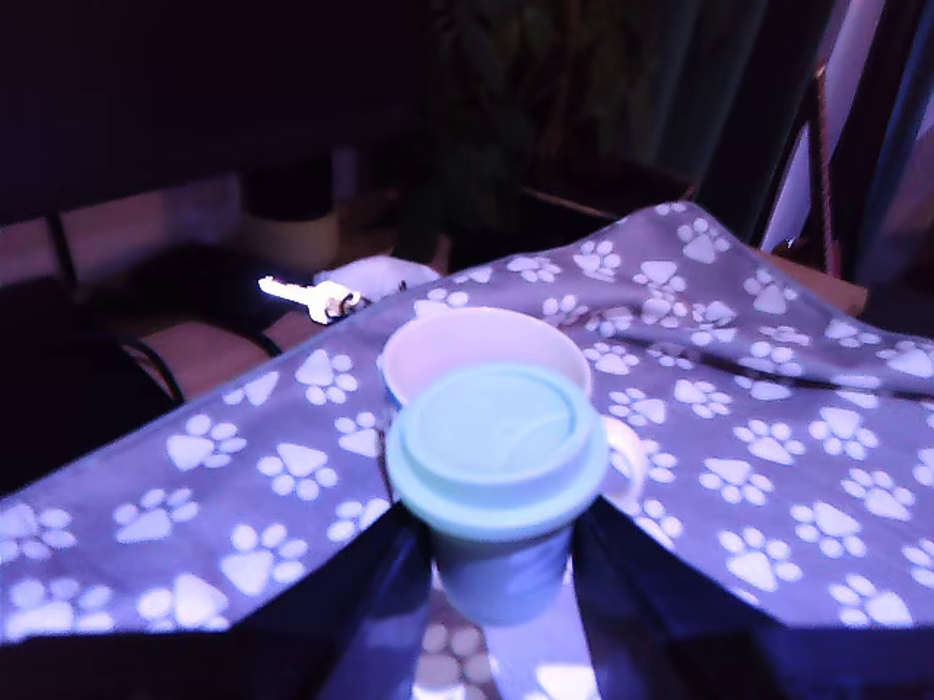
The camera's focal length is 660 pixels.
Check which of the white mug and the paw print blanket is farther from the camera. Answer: the paw print blanket
